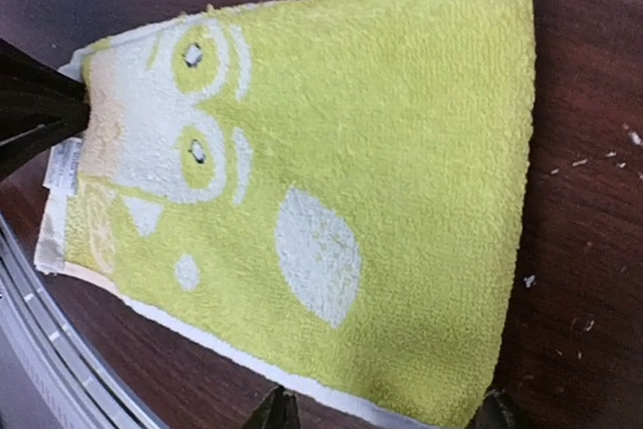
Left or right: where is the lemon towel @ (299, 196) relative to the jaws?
Left.
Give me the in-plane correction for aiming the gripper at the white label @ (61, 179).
Left by 18.0 centimeters and up by 2.6 centimeters.
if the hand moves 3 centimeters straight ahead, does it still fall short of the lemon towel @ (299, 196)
Yep.
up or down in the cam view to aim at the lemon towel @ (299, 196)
Up.
